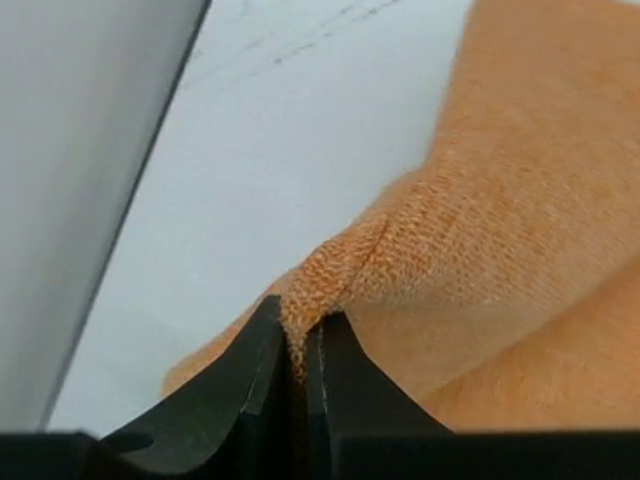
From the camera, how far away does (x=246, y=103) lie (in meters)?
0.628

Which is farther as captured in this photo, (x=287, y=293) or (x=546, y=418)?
(x=546, y=418)

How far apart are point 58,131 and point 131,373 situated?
0.250 meters

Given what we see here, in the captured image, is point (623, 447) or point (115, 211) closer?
point (623, 447)

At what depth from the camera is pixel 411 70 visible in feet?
1.778

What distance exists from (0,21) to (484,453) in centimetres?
67.1

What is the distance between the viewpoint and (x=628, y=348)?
31.9 centimetres

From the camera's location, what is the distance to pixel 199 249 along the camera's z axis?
2.011ft

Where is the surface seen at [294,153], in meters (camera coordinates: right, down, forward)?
(-0.021, -0.073, 0.583)

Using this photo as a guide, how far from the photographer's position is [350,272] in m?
0.127

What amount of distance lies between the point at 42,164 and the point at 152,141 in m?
0.107

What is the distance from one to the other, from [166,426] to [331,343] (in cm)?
3.8

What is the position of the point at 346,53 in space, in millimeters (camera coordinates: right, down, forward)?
(23, -159, 581)

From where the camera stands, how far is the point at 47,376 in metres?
0.682

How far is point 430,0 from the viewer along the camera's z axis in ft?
1.801

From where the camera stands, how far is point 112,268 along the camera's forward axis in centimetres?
66.6

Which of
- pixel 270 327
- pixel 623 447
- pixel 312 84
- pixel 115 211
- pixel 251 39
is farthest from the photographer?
pixel 115 211
